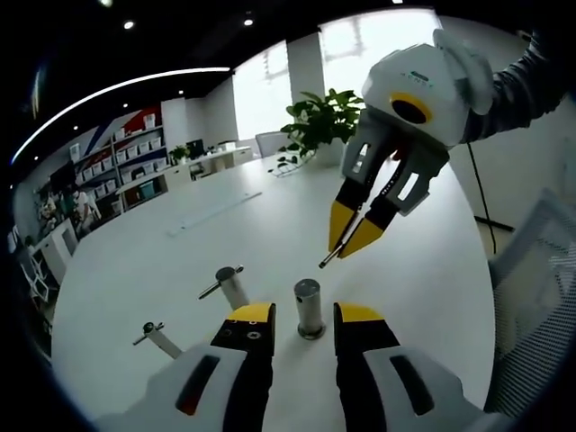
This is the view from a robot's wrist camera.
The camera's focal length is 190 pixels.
depth to the spot at x=219, y=120 - 4.341 meters
estimated 3D distance, the spot at x=219, y=120 to the spot at x=162, y=340 - 5.507 meters
relative depth the spot at x=339, y=115 wrt the spot at x=300, y=284 - 0.558 meters
the spot at x=207, y=97 vs the spot at x=343, y=137 farther - the spot at x=207, y=97
3D distance between the spot at x=287, y=331 and the spot at x=207, y=97 - 6.253 meters
the spot at x=162, y=340 compared to the spot at x=287, y=331, nearer - the spot at x=162, y=340
Euclidean the spot at x=343, y=137–the spot at x=300, y=284 - 0.701 meters
